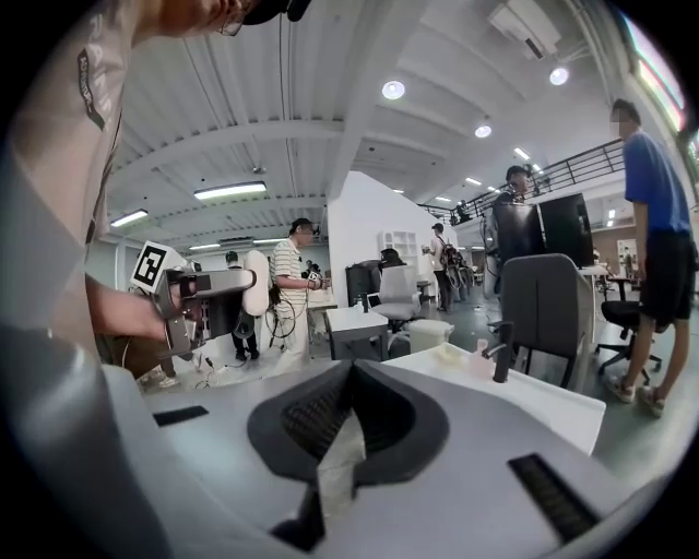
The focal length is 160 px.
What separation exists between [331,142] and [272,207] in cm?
201.2

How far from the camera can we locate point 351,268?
277.0cm

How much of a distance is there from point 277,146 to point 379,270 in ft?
7.364

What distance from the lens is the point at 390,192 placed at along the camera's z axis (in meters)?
4.087

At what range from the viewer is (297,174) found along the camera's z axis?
239.0 centimetres

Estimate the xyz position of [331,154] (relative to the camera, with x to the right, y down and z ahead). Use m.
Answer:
(-0.292, -1.734, 1.945)

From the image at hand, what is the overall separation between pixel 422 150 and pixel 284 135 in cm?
629.4

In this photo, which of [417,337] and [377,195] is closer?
[417,337]

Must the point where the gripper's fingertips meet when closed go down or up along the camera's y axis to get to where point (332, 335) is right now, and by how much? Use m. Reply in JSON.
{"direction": "down", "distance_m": 0.317}

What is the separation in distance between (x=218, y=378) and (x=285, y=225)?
4.220 m

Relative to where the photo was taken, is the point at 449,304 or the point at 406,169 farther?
the point at 406,169

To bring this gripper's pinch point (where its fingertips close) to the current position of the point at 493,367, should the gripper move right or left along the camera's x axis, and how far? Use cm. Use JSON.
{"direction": "right", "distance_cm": 42.3}

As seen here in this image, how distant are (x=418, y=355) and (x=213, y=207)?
440.5 cm

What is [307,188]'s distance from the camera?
2862 millimetres

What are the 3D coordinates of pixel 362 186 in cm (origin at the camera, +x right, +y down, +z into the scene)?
(23.9, -235.8, 381.2)

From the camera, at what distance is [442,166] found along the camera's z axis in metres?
6.044

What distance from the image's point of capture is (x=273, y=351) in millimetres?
2511

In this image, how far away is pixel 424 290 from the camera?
216.0 cm

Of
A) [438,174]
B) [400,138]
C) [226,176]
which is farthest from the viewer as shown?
[438,174]

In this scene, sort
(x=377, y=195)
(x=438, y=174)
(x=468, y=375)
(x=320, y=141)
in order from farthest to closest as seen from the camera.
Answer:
(x=438, y=174), (x=377, y=195), (x=320, y=141), (x=468, y=375)

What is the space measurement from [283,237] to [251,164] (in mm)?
2941

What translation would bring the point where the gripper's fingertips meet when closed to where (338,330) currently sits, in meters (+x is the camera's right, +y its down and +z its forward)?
(-0.089, 0.283, 0.952)

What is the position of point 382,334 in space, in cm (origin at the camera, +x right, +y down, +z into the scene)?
(21.7, 39.6, 113.8)

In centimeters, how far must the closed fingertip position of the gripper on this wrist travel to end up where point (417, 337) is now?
121.2

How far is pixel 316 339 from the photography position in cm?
275.4

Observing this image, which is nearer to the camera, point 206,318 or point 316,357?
point 206,318

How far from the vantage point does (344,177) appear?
2244mm
